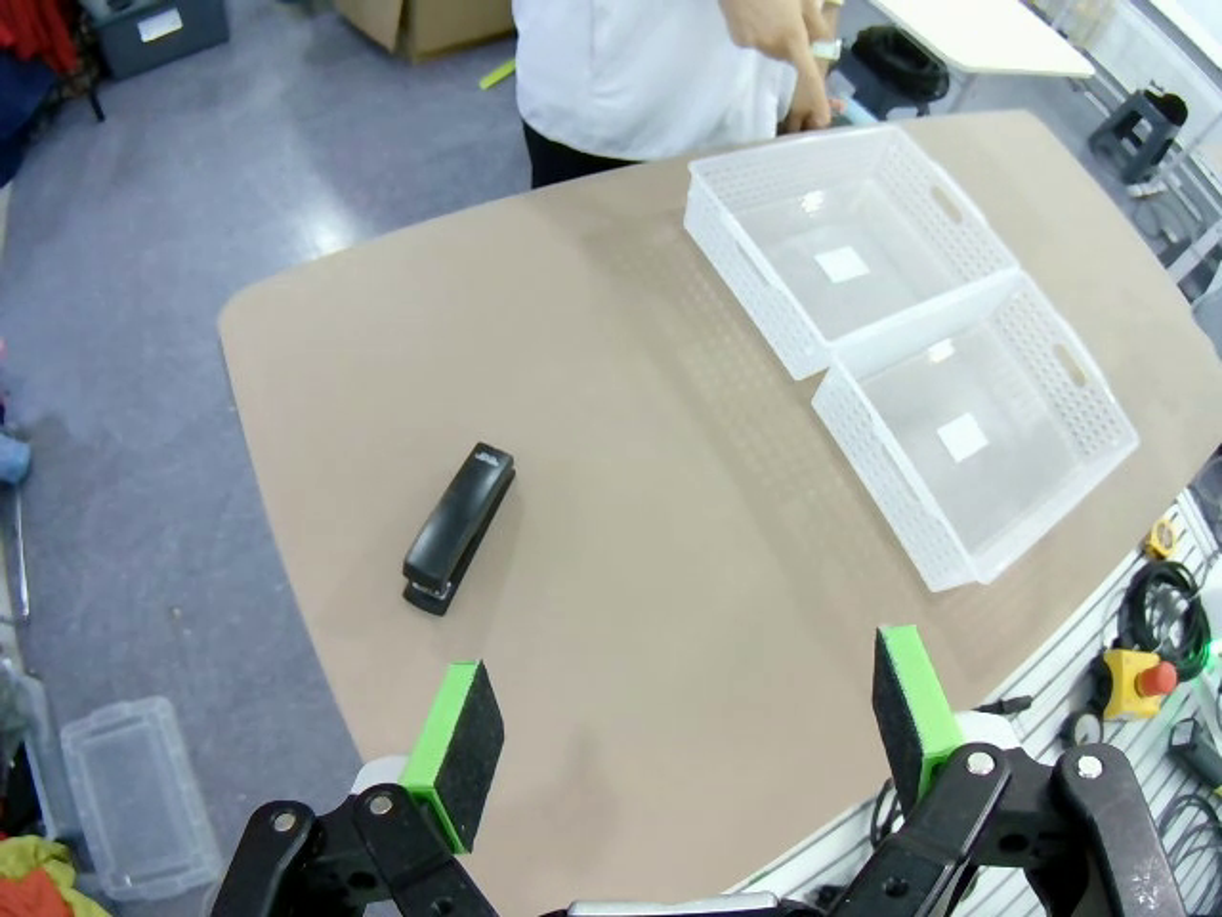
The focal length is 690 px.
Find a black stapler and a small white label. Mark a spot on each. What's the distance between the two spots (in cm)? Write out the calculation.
Black stapler: at (440, 558), depth ≈ 41.9 cm
Small white label: at (961, 434), depth ≈ 59.2 cm
Difference across the image ≈ 44.1 cm
Depth difference = 59.2 - 41.9 = 17.3 cm
Total distance = sqrt(difference across the image^2 + depth difference^2) = sqrt(44.1^2 + 17.3^2) = 47.4 cm
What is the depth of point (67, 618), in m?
1.186
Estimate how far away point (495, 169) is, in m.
1.861
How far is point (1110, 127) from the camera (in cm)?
242.8
